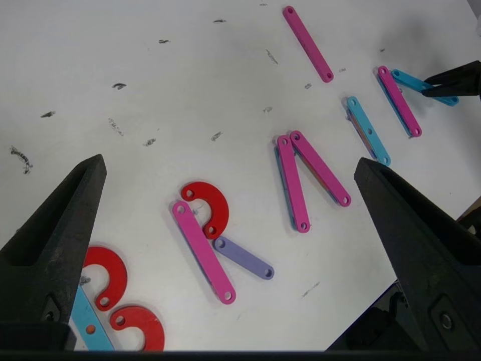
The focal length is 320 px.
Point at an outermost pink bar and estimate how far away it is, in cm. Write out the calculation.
Position in the image: (399, 102)
Opposite edges: (380, 67), (418, 136)
Apparent size = √((418 - 380)² + (136 - 67)²) = 79 px
True size ≈ 12.9 cm
Depth = focal length × true size / apparent size = 320 × 12.9 / 79 = 52.3 cm
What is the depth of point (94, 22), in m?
0.39
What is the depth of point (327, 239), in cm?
44.1
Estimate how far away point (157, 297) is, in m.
0.35
